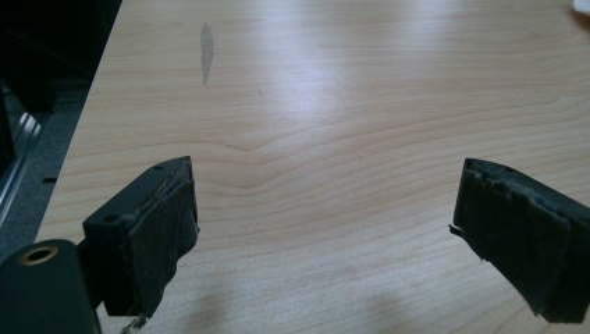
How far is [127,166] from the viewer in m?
0.151

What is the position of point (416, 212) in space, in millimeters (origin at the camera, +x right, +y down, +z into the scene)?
(57, 21, 143)

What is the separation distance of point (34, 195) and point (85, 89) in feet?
1.581

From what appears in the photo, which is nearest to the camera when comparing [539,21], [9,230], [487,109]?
[487,109]

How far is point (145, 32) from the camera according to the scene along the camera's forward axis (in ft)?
0.794

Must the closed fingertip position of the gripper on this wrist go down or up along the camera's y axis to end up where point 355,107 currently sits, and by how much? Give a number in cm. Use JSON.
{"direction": "up", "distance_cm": 4.5}

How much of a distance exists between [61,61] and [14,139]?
1.021ft

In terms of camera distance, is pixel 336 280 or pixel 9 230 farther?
pixel 9 230

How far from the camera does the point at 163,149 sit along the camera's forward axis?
15.9 centimetres

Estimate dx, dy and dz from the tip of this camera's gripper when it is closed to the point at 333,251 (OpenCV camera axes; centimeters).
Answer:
(0.6, 2.8, 1.4)

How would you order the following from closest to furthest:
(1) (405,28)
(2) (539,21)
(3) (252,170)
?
(3) (252,170), (1) (405,28), (2) (539,21)

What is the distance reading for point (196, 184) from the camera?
0.146 meters

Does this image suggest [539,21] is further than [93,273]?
Yes

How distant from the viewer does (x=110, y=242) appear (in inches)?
2.41

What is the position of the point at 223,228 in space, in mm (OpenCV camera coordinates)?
(-31, 27, 131)

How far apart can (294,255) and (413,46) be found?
0.213m

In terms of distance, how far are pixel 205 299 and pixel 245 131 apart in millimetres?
92

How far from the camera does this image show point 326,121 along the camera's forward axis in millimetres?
182

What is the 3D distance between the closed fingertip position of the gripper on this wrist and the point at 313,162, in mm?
47

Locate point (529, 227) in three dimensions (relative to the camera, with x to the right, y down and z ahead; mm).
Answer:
(54, 14, 69)

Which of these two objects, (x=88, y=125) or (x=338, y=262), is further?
(x=88, y=125)

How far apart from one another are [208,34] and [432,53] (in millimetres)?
185

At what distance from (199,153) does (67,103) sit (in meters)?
1.344

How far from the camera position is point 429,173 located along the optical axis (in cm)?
15.9

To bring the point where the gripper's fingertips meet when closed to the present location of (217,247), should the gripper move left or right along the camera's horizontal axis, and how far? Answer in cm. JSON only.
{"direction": "left", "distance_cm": 4.2}

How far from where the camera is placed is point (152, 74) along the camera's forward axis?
20.4cm

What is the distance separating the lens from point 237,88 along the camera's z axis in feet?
0.653
